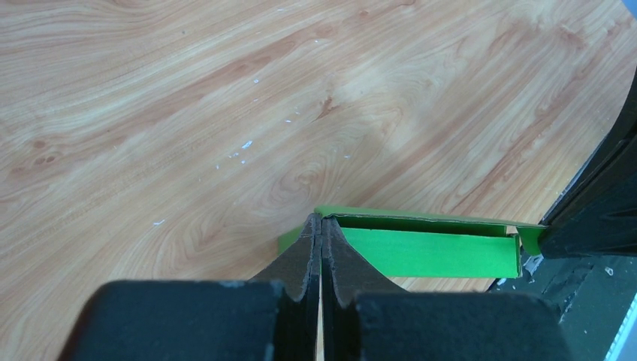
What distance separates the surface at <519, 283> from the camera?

The surface at <519, 283> sits about 28.1 centimeters away.

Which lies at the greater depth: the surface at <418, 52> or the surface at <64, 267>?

The farther one is the surface at <418, 52>.

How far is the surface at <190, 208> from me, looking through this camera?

Around 21.5 centimeters.

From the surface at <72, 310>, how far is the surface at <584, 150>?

roughly 47.9 centimeters

